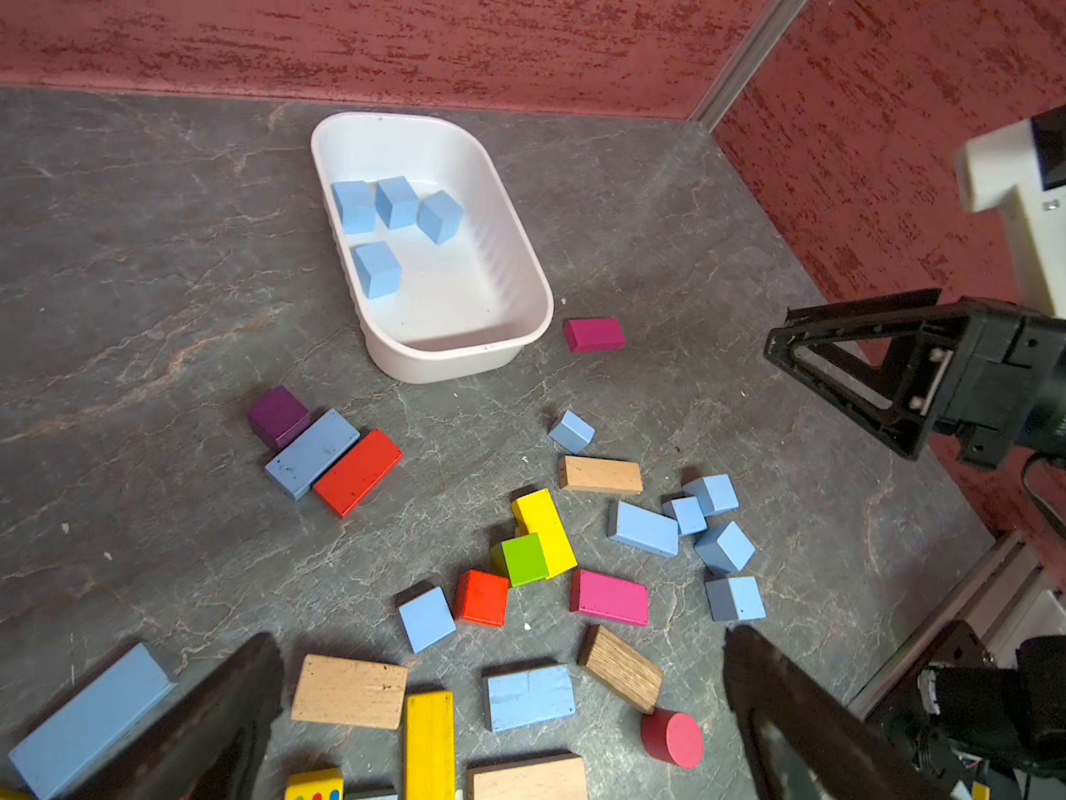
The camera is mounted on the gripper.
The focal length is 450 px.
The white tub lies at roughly 43.7 cm from the camera.
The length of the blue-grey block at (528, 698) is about 6.0 cm.
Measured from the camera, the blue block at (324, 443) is 32.4 cm away.
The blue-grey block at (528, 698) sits 29.9 cm from the camera.
